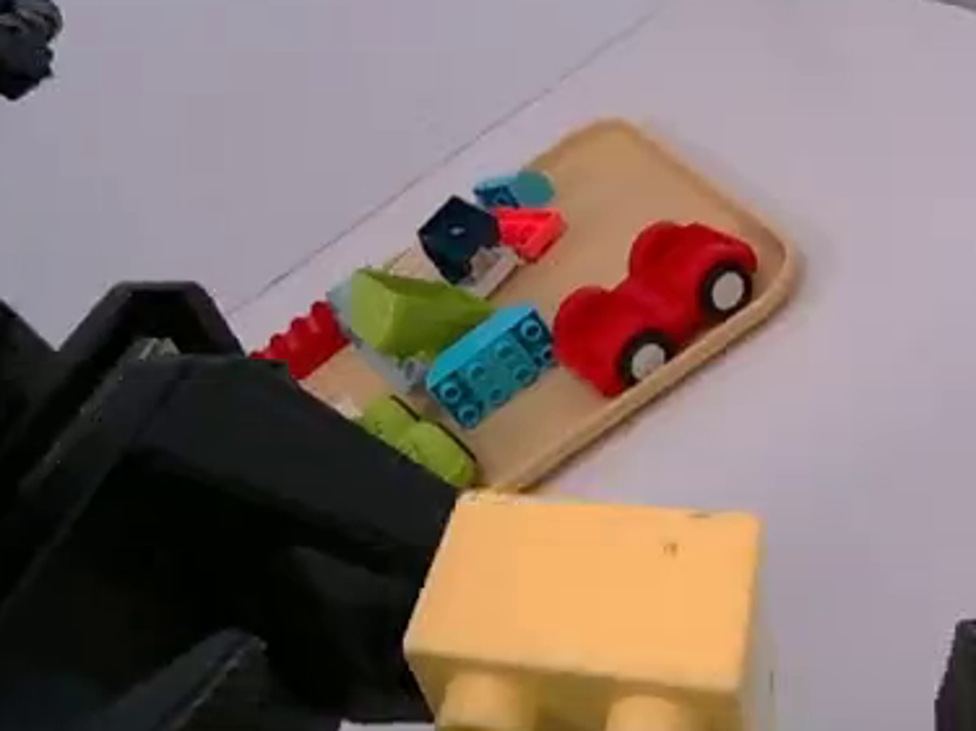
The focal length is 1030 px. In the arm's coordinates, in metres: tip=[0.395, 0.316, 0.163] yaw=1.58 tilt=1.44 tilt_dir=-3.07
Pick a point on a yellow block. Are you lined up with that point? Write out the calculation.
Yellow block: at (594, 602)
Spot straight below the gripper: (611, 682)
Offset right in the picture ≈ 0.001 m
Offset up in the picture ≈ 0.005 m
Picture right, in the arm's axes = (cos(yaw), sin(yaw)) = (cos(1.58), sin(1.58)) = (-0.009, 1.000)
Picture up, in the arm's axes = (-sin(yaw), cos(yaw)) = (-1.000, -0.009)
Move = offset right × picture right + offset up × picture up = 0.001 × (-0.009, 1.000) + 0.005 × (-1.000, -0.009) = (-0.005, 0.001) m
Goal = tip + move = (0.395, 0.316) + (-0.005, 0.001) = (0.390, 0.317) m
Distance to move = √((-0.005)² + 0.001²) = 0.005 m
Lined up (within 0.02 m)? 0.005 < 0.02, so yes
